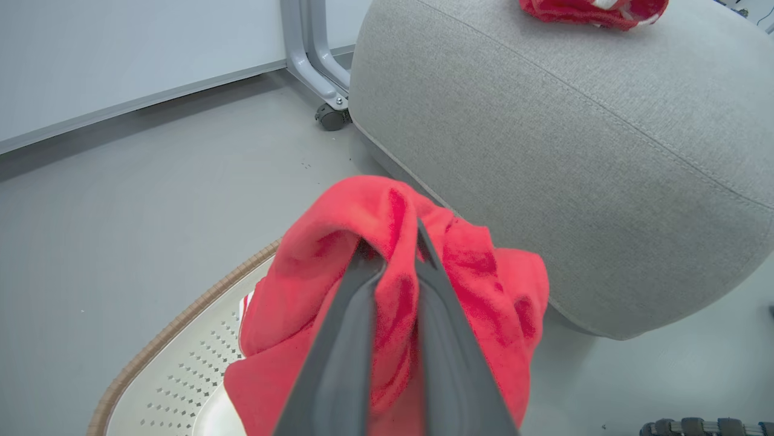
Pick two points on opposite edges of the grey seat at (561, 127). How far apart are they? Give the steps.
Real span ≈ 33.4 cm
Edge pixels: (561, 24), (561, 313)
Span in the image = 313 - 24 = 289 px
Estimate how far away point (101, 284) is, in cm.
40.7
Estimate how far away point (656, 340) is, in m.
0.493
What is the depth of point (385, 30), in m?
0.397
